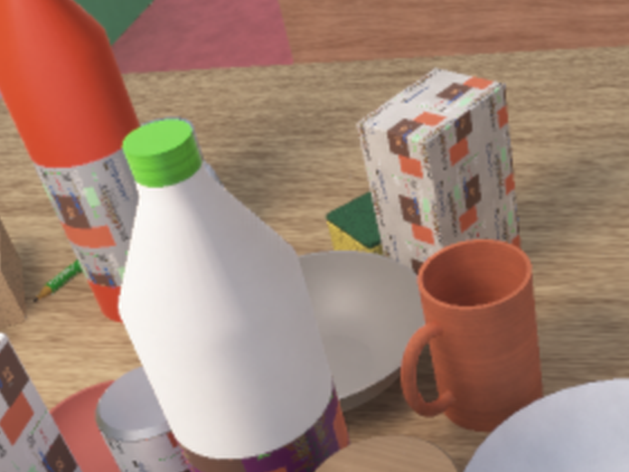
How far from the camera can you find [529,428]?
2.120ft

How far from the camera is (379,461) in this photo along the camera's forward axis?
0.473 meters

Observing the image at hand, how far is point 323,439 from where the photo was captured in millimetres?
509

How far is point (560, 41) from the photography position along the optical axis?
1.889 metres

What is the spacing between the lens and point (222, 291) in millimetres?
447

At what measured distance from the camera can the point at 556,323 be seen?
0.754m

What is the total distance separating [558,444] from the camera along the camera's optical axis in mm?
639

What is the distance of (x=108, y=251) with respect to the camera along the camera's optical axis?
0.831 meters

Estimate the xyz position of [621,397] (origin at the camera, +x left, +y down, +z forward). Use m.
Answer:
(-0.208, 0.108, 0.651)

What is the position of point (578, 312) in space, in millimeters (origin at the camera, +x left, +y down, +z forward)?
(-206, 58, 759)

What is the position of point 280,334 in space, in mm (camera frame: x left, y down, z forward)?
(16, 46, 464)

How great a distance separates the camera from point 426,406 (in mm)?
654
